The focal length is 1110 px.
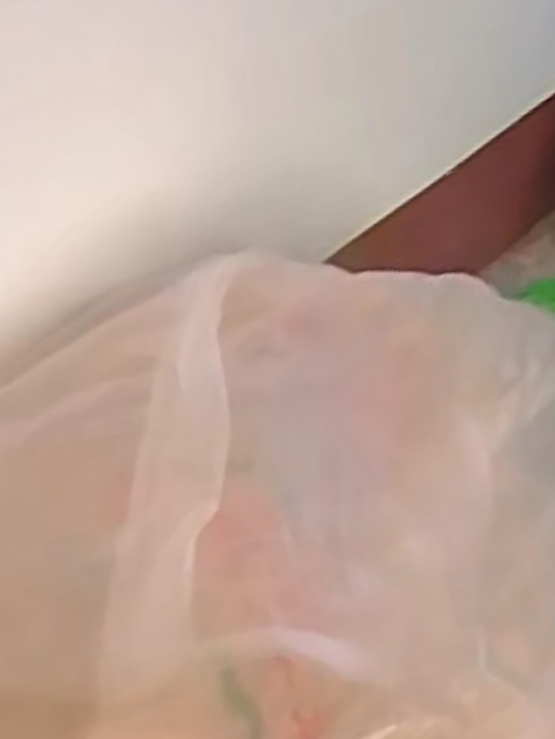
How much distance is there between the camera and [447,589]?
0.472 m

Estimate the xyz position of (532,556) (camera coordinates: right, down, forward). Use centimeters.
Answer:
(13.5, 10.0, 59.0)

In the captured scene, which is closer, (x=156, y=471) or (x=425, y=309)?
(x=156, y=471)

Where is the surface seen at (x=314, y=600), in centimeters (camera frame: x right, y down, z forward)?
(1.5, 9.3, 44.1)

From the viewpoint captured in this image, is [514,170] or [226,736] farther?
[514,170]

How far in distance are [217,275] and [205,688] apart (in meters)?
0.265

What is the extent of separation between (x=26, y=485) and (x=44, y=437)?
0.031m

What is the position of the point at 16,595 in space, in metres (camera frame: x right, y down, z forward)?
(-0.112, 0.097, 0.468)

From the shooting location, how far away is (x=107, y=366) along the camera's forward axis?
0.577 m

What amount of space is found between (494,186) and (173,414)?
804 mm

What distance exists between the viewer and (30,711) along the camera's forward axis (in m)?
0.428

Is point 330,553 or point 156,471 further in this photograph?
point 156,471

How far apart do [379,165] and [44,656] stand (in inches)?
24.61

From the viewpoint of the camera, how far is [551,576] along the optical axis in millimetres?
598

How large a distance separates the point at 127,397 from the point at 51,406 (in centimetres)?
4.0

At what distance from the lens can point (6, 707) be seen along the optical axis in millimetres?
430

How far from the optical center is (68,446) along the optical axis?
529 millimetres

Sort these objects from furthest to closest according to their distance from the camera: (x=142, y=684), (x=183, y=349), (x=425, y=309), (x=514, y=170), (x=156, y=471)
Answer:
(x=514, y=170)
(x=425, y=309)
(x=183, y=349)
(x=156, y=471)
(x=142, y=684)

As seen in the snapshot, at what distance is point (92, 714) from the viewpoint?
0.425 metres

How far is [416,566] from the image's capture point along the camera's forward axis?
470mm

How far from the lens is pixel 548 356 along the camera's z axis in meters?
0.609

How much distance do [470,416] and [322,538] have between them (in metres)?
0.102

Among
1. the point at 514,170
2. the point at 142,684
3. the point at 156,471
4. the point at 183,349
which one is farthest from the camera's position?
the point at 514,170
